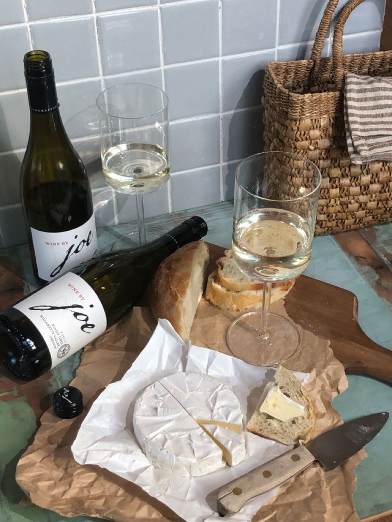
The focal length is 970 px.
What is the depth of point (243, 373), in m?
0.995
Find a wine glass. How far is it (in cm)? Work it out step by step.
Position in the image: (271, 246)
Edge pixels: (260, 364), (280, 153)
Size in the image = sqrt((280 - 260)^2 + (364 - 153)^2) = 212 px
Physical size: about 21.4 cm
Depth = focal length * physical size / size in the image = 970 * 21.4 / 212 = 97.9 cm
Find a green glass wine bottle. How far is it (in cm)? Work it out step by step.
Position in the image: (54, 181)
Edge pixels: (38, 50), (63, 272)
Size in the image = sqrt((63 - 38)^2 + (272 - 50)^2) = 223 px
Physical size: about 24.8 cm
Depth = focal length * physical size / size in the image = 970 * 24.8 / 223 = 107.9 cm
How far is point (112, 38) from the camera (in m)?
1.074
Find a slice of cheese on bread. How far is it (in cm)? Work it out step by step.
Position in the image: (272, 414)
Edge pixels: (278, 441), (291, 372)
Size in the image = sqrt((291 - 278)^2 + (441 - 372)^2) = 70 px
Physical size: about 6.8 cm
Depth = focal length * physical size / size in the image = 970 * 6.8 / 70 = 94.2 cm
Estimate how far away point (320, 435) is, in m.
0.944
